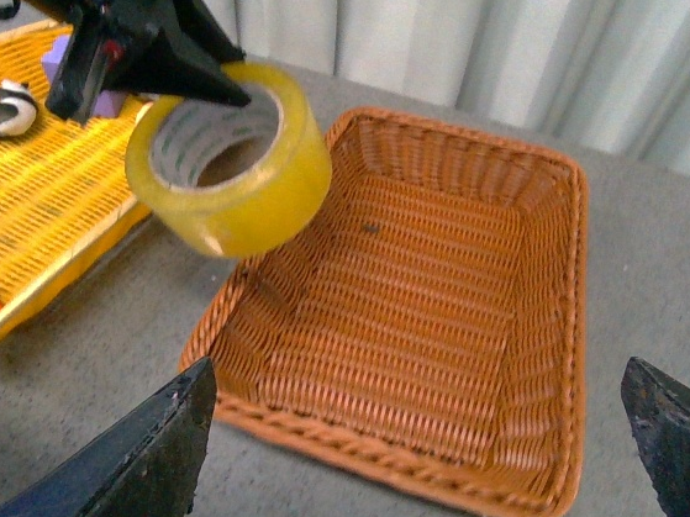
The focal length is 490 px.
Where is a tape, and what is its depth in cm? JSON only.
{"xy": [252, 205], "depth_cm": 25.9}
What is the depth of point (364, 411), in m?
0.343
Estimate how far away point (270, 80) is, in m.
0.288
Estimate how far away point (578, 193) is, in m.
0.440
